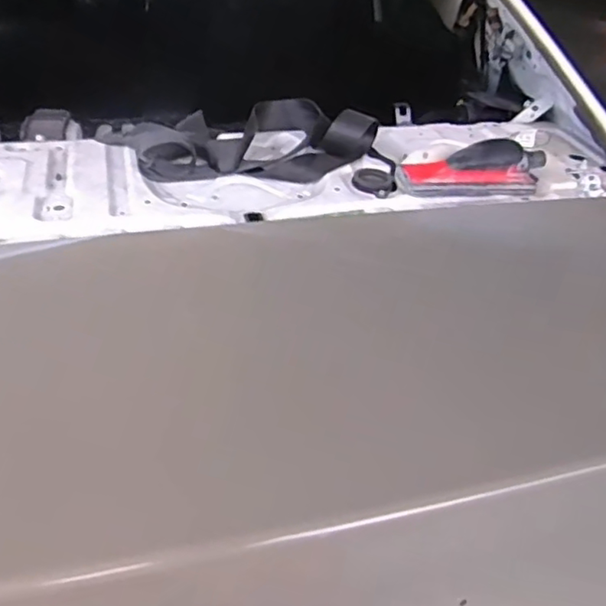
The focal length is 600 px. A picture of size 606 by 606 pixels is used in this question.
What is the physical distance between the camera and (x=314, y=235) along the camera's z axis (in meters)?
0.632

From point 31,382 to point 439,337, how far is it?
39.9cm

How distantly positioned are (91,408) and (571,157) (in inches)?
32.09

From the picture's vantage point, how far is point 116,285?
0.609 meters

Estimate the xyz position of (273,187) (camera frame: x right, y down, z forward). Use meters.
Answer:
(-0.042, -0.165, 0.854)

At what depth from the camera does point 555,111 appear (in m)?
1.048

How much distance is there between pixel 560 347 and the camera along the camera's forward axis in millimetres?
506

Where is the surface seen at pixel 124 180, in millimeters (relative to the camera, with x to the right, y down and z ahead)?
(-247, -169, 823)

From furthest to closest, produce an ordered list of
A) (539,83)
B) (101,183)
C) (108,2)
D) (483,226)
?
(108,2), (539,83), (101,183), (483,226)

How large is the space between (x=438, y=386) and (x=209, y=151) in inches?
19.58

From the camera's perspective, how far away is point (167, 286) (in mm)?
623

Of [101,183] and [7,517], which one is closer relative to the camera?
[7,517]

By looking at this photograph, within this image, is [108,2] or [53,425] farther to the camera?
[108,2]

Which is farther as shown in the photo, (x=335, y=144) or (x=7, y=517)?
(x=335, y=144)

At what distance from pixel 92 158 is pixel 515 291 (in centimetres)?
62.2

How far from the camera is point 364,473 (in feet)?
1.941

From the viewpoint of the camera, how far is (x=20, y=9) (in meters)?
1.662

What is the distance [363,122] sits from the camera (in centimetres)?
88.5

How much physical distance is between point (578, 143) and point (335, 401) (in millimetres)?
641

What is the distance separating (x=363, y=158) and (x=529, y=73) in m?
0.402

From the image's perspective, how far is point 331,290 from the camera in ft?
2.069

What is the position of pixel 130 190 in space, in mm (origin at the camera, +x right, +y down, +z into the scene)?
(-232, -152, 799)

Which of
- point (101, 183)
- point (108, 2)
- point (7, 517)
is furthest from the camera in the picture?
point (108, 2)
